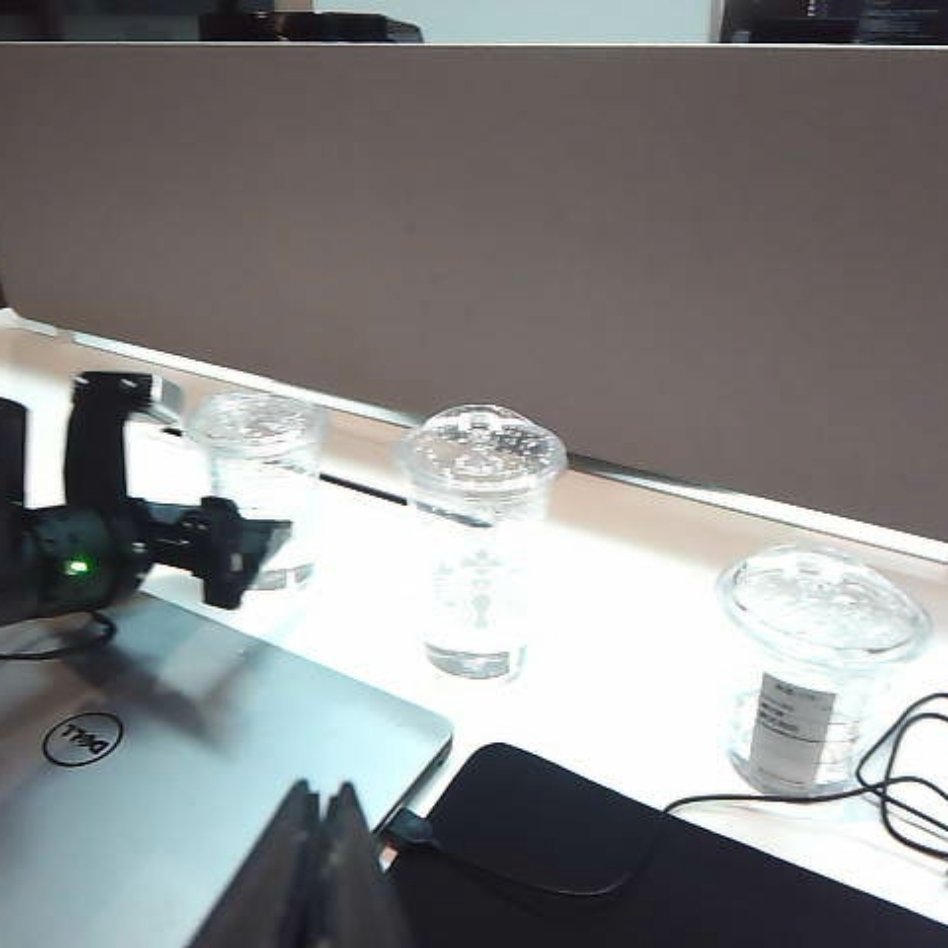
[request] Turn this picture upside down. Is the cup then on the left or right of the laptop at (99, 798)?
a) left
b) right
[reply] a
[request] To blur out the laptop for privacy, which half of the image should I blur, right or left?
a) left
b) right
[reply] a
